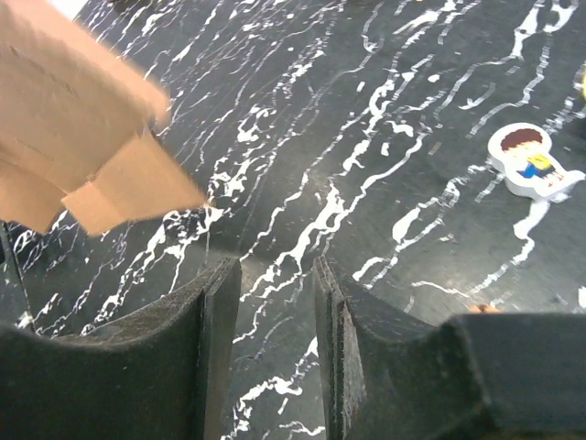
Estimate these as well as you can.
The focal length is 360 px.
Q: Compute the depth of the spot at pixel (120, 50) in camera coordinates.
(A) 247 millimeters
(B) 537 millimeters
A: B
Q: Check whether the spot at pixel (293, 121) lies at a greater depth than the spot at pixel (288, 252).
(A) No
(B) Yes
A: B
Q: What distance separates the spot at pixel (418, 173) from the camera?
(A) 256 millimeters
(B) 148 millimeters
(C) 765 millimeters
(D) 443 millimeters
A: A
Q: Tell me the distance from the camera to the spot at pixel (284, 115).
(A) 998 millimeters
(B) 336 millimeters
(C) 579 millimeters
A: B
